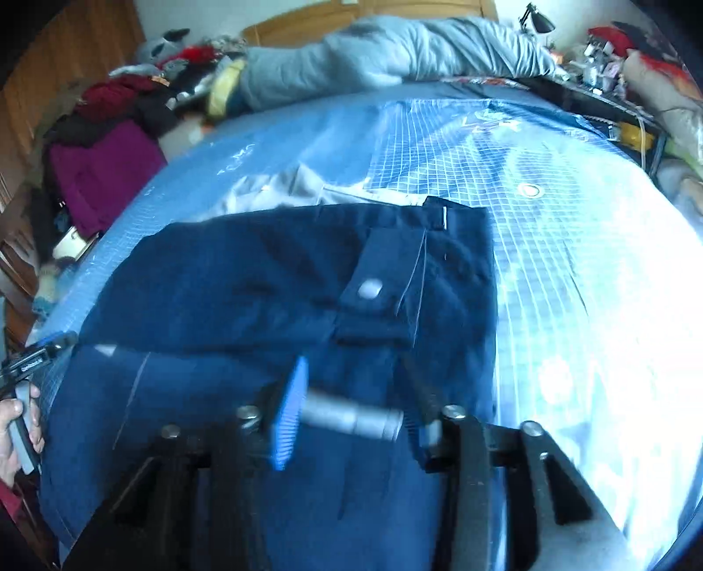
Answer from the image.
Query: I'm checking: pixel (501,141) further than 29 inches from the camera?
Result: Nope.
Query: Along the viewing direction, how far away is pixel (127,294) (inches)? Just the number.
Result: 11.6
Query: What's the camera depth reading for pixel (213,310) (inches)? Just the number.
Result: 9.7
